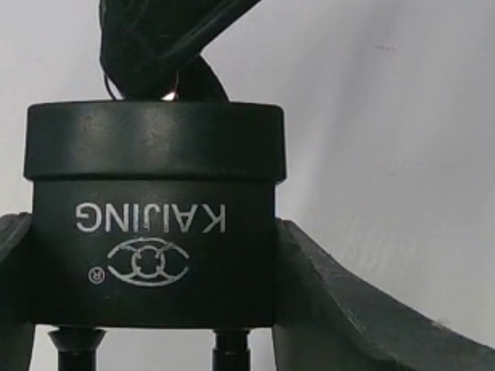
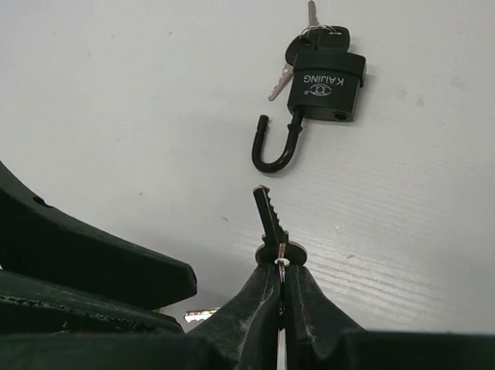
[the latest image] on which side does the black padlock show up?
right
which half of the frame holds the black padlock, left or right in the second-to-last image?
left
